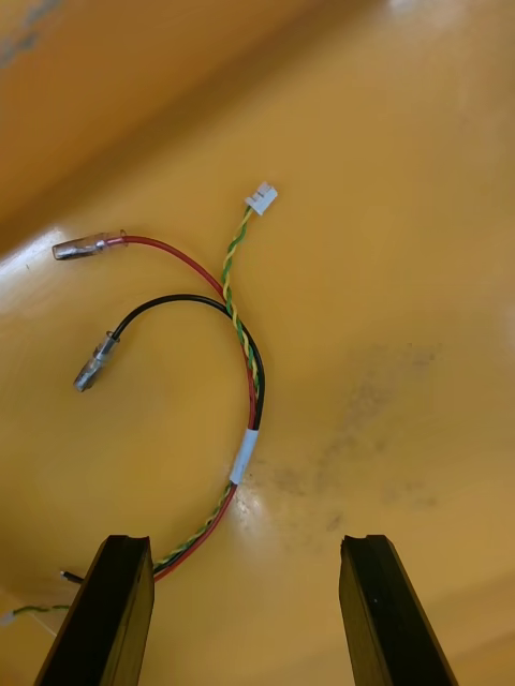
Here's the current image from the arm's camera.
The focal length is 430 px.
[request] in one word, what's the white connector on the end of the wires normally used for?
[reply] connecting
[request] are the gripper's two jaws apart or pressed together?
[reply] apart
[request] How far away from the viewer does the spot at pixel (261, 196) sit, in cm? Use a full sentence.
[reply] Measured from the camera, the spot at pixel (261, 196) is 12.3 cm away.
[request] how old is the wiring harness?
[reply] i can't tell its age from the photo.
